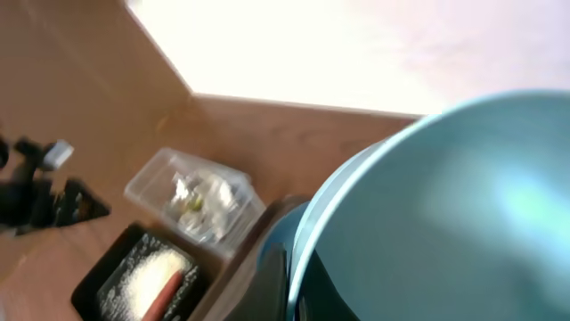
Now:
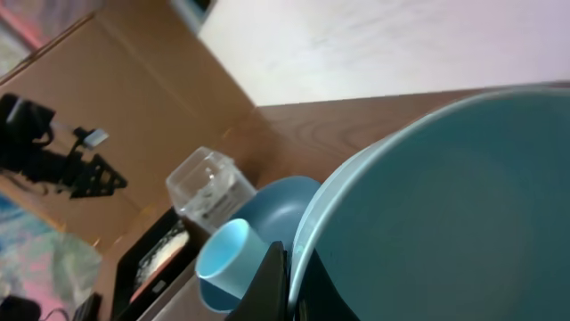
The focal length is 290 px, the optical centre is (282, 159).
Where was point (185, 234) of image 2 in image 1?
[171, 254]
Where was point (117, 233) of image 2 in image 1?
[20, 254]
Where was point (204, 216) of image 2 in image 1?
[222, 239]
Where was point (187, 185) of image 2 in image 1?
[149, 194]
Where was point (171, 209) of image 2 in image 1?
[135, 223]
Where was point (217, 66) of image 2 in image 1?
[149, 44]
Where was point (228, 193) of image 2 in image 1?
[243, 212]
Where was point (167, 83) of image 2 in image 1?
[85, 61]
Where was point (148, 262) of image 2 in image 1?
[116, 291]
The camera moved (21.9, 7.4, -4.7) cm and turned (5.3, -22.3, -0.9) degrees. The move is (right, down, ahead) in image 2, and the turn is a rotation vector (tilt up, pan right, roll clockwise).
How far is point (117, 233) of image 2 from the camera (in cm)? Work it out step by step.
In image 1: (20, 254)
Lens distortion: small
Without the rotation = (20, 254) rotated by (-5.3, 22.3, 0.9) degrees = (172, 258)
Disparity in x = 172 − 117 = 55 px
Pixels from centre = 172 − 282 = -110 px
Depth = (focal length × move right − pixels from centre × move ahead) ÷ disparity = (290 × 21.9 − (-110) × (-4.7)) ÷ 55 = (6351 − 517) ÷ 55 = 5834 ÷ 55 = 106.1 cm
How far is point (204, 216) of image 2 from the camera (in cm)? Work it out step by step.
In image 1: (222, 239)
Lens distortion: small
Without the rotation = (222, 239) rotated by (-5.3, 22.3, 0.9) degrees = (335, 268)
Disparity in x = 335 − 204 = 131 px
Pixels from centre = 335 − 282 = 53 px
Depth = (focal length × move right − pixels from centre × move ahead) ÷ disparity = (290 × 21.9 − 53 × (-4.7)) ÷ 131 = (6351 − (-249.1)) ÷ 131 = 6600.1 ÷ 131 = 50.4 cm
